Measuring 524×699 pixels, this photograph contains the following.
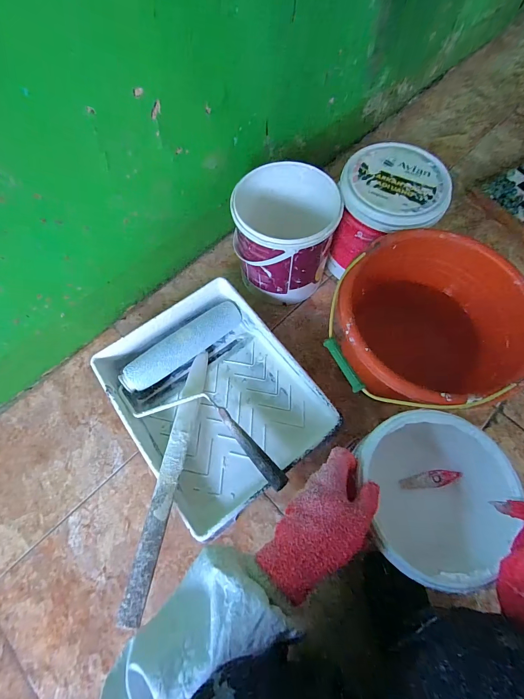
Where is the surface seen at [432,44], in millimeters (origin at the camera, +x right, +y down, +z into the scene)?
(438, -784, 809)

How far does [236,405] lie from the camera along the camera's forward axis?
0.546 metres

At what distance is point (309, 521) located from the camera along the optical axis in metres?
0.301

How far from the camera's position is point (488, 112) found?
0.867 m

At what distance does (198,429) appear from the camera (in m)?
0.529

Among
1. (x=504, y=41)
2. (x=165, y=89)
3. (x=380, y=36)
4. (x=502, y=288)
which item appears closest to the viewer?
(x=165, y=89)

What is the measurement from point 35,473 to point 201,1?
722mm

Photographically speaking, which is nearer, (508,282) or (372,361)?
(372,361)

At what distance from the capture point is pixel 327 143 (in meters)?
0.772

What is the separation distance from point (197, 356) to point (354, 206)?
37.7cm

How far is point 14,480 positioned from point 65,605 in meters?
0.213

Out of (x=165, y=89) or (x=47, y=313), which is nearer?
(x=165, y=89)

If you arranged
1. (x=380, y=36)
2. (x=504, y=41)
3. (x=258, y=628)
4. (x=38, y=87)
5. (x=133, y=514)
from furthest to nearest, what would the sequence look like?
(x=504, y=41) > (x=380, y=36) > (x=133, y=514) > (x=38, y=87) > (x=258, y=628)

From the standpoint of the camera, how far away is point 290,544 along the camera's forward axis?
292 millimetres

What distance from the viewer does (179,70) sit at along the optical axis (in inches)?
16.33

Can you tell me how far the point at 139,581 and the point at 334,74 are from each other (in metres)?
0.919

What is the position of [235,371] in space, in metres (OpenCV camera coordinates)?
(-0.049, 0.041, 0.577)

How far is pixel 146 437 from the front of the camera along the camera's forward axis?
0.508 metres

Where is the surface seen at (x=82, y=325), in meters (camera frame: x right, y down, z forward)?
(-0.339, -0.045, 0.594)

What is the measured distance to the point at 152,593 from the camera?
473mm

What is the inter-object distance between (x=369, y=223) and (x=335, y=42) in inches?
14.43

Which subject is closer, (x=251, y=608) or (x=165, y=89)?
(x=251, y=608)

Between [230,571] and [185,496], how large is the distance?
0.232m
